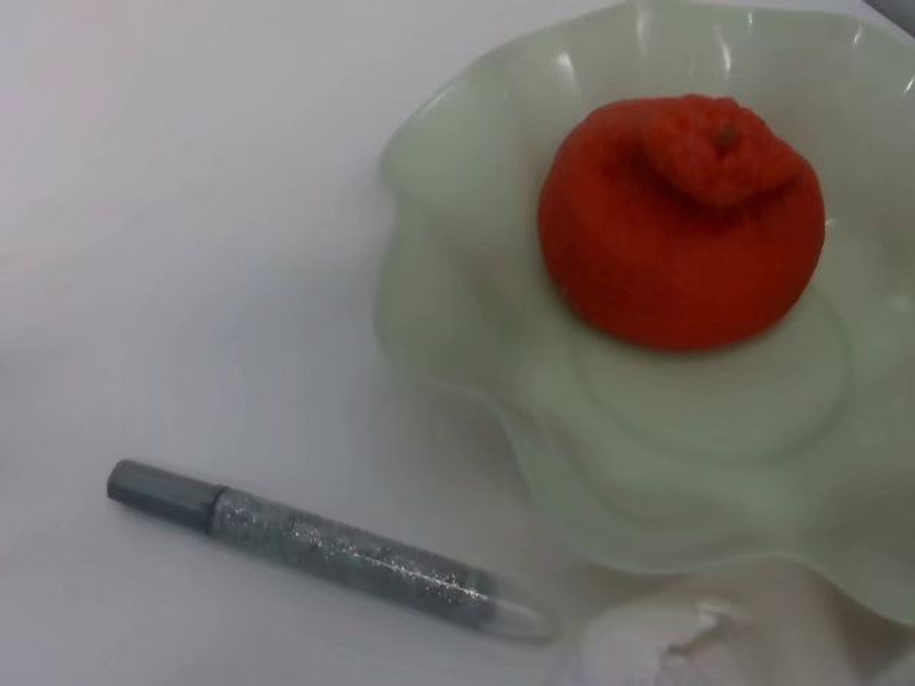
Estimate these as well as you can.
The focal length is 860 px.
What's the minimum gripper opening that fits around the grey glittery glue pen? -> 0.6 inches
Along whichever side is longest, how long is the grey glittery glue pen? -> 5.1 inches
